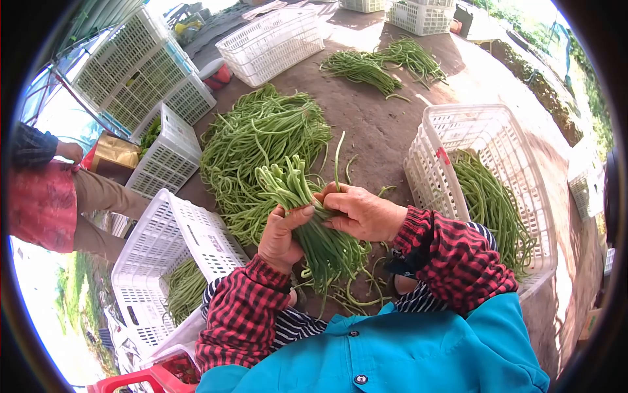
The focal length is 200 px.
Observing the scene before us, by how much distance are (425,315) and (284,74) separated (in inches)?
53.47

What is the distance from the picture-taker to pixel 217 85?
1.219 meters

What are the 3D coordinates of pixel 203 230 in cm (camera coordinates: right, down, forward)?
(-38.3, 11.3, 61.4)

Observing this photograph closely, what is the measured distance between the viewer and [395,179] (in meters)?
0.743

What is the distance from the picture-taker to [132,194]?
71.3cm

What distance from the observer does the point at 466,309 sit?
0.189 metres

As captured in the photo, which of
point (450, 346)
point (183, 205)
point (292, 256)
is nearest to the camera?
point (450, 346)

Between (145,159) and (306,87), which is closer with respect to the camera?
(145,159)

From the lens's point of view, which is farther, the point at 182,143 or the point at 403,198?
the point at 182,143

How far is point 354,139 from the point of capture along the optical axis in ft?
2.705

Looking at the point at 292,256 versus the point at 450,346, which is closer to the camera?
the point at 450,346

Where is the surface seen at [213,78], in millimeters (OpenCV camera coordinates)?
(-687, -815, 1076)

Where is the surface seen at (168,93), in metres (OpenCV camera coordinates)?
(-0.886, -0.641, 0.863)

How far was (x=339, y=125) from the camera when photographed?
0.885 metres

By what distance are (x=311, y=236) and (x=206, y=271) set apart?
324 millimetres

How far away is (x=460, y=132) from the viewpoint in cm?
55.9

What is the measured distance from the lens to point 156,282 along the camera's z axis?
77.7 cm

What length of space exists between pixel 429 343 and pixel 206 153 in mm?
956

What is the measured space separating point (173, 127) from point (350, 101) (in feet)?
3.064

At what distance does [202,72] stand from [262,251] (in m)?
1.535

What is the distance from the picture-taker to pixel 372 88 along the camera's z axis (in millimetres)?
901

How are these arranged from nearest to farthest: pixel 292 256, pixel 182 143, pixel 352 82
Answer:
pixel 292 256 → pixel 182 143 → pixel 352 82

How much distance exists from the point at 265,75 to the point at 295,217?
3.685 ft
